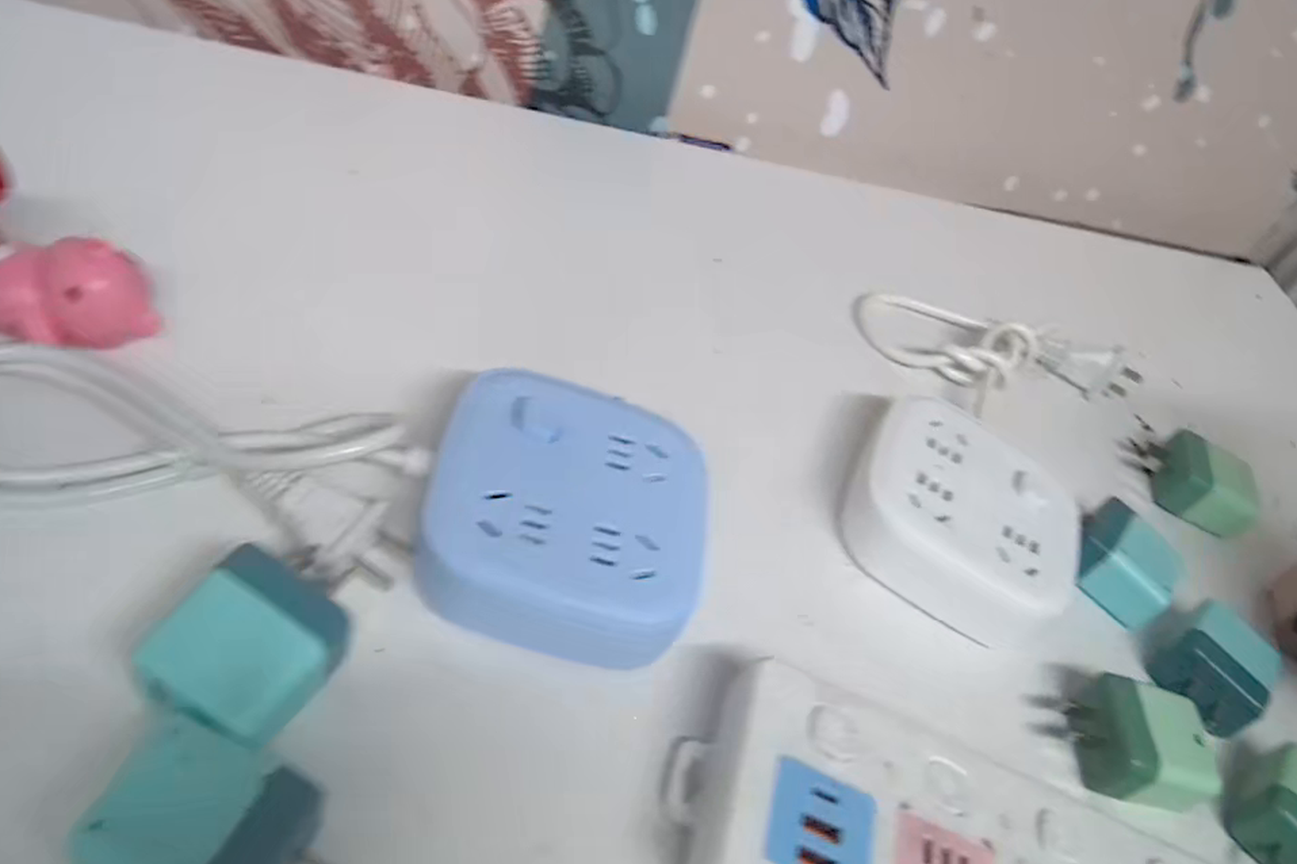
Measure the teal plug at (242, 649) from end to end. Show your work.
True size ≈ 4.3 cm
Opposite edges: (185, 596), (303, 706)
Size in pixels = √((303 - 185)² + (706 - 596)²) = 161 px
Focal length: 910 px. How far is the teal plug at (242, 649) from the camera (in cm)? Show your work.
Distance from the camera = focal length · true size / size in pixels = 910 · 4.3 / 161 = 24.3 cm
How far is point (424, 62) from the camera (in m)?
0.51
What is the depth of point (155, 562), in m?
0.29
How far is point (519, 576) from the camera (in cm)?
29.3
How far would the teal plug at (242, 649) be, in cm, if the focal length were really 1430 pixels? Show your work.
Distance from the camera = focal length · true size / size in pixels = 1430 · 4.3 / 161 = 38.2 cm
